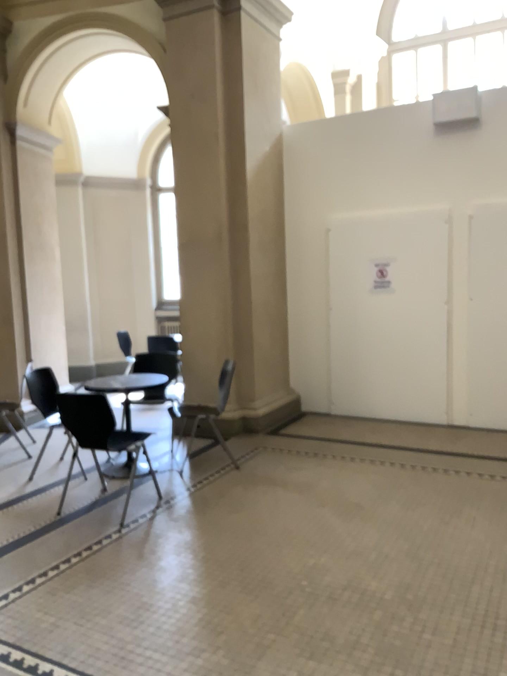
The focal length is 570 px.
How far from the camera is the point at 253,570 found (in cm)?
290

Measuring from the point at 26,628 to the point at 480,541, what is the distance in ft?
7.66

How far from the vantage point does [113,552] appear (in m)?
3.16

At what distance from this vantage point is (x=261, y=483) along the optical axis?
13.6ft

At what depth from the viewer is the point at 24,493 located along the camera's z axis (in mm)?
4109

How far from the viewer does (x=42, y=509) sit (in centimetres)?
381

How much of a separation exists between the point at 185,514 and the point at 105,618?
44.8 inches

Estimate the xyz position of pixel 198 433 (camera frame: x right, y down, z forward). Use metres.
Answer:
(-0.49, 0.85, 4.98)

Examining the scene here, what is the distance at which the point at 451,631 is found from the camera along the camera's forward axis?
2.35m

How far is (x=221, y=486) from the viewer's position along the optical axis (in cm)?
411

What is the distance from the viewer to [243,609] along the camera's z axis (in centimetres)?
255

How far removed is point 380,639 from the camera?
232 cm

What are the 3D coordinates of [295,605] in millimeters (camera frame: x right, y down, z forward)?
(186, 1212, 2576)

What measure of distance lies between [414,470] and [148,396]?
212cm

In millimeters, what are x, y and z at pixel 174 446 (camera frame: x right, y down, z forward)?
(-635, 873, 4520)
